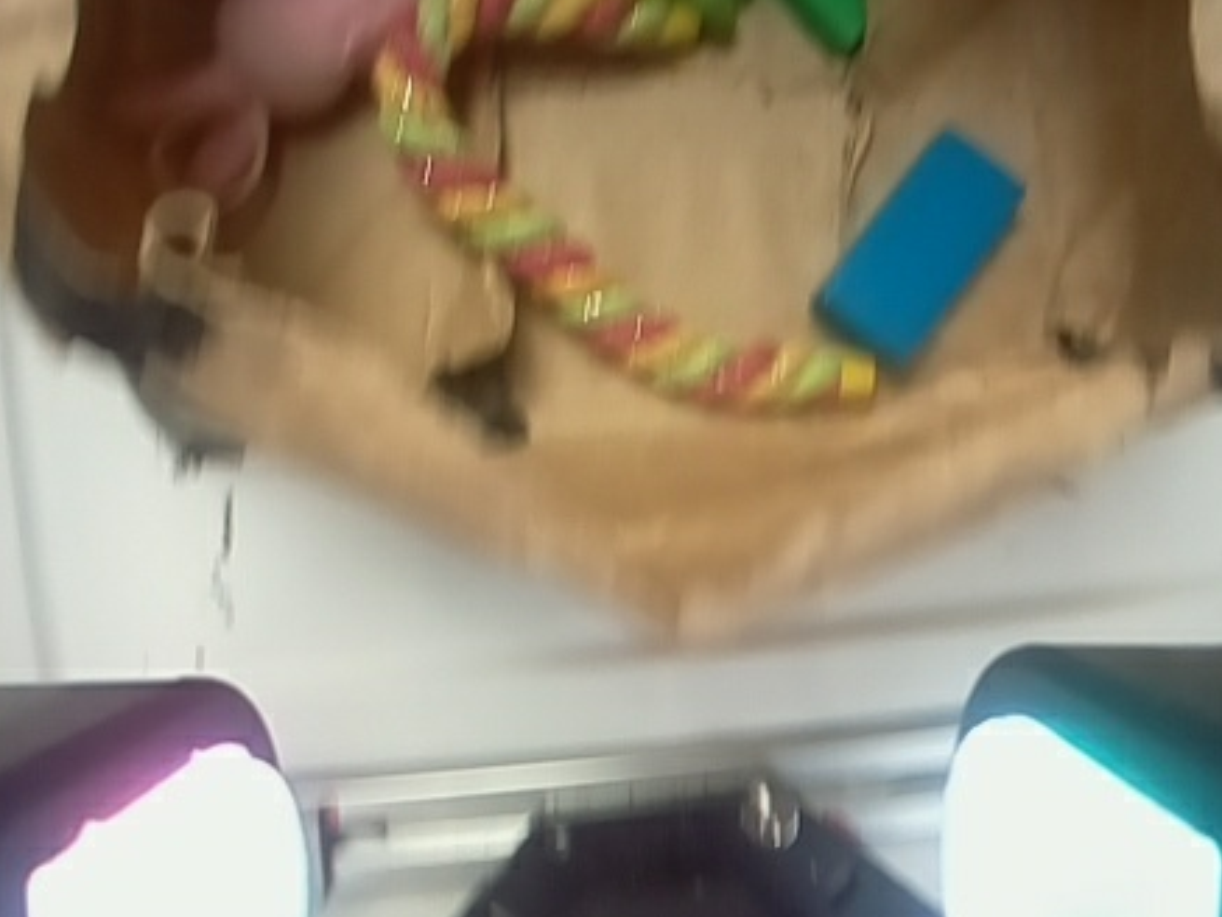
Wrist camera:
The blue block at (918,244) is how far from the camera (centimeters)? Roughly 25.4 cm.
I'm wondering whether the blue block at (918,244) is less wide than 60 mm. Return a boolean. true
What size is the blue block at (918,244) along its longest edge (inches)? 2.6 in end to end.
